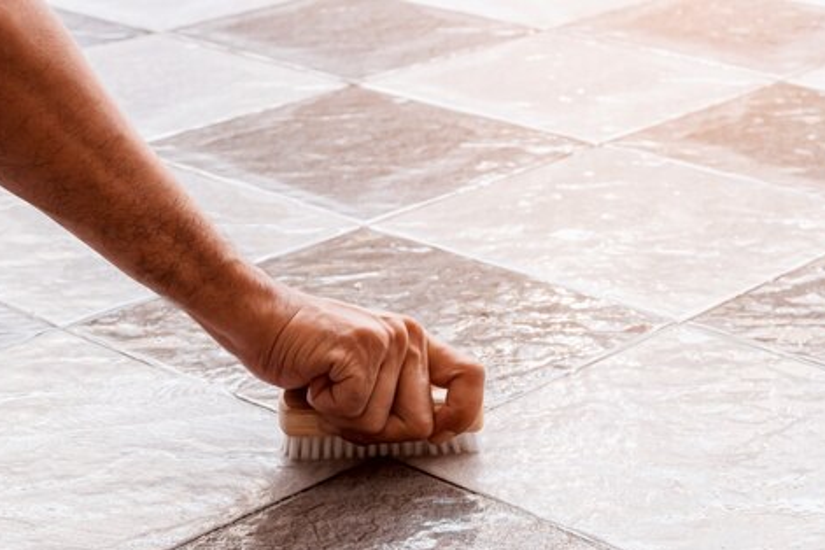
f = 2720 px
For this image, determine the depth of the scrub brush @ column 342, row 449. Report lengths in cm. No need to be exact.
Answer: 167 centimeters
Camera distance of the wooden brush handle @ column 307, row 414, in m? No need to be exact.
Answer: 1.66 meters
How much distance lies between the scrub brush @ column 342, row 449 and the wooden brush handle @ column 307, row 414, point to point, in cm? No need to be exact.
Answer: 3 centimeters
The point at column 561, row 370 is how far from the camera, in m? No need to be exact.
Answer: 1.79 meters
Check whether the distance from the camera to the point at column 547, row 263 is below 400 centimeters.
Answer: yes
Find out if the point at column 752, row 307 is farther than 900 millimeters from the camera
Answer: yes
